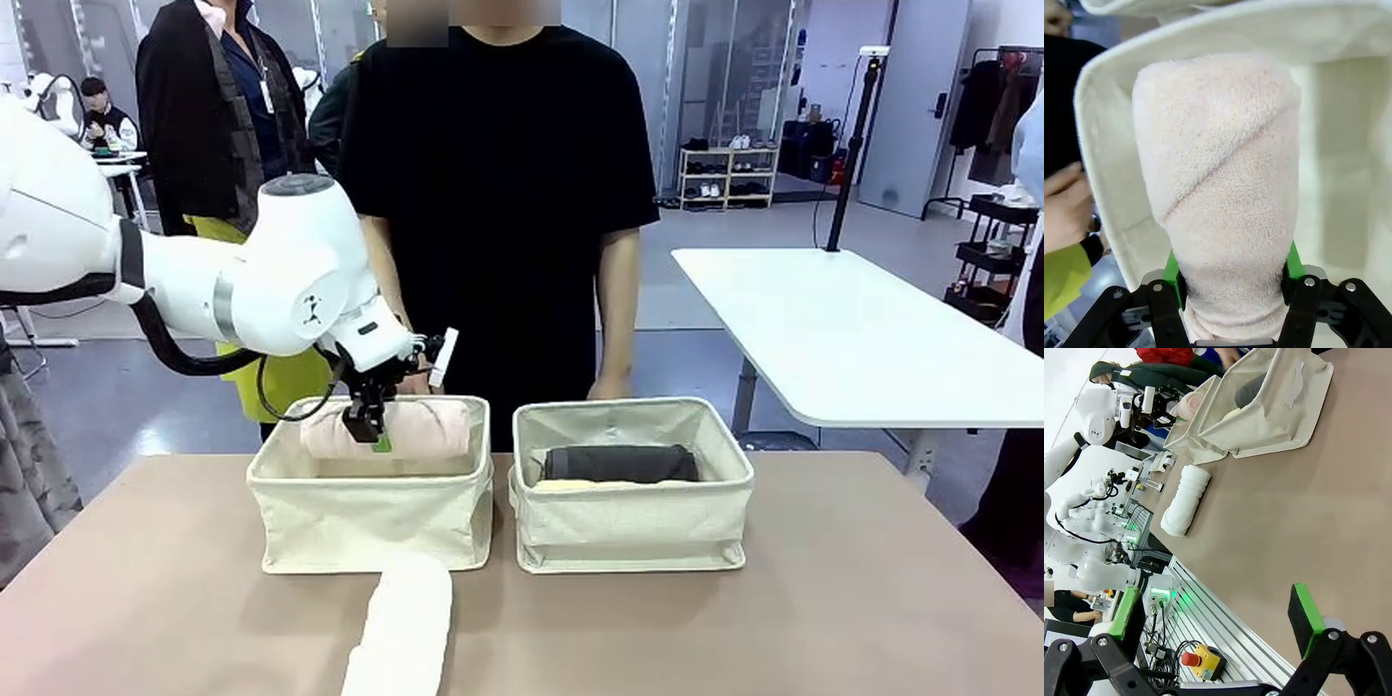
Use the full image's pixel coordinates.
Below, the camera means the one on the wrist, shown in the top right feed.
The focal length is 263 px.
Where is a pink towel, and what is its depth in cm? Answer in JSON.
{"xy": [1217, 174], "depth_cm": 9.4}
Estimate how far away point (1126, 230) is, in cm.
19.8
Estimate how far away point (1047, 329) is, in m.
2.201
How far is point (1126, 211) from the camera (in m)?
0.198
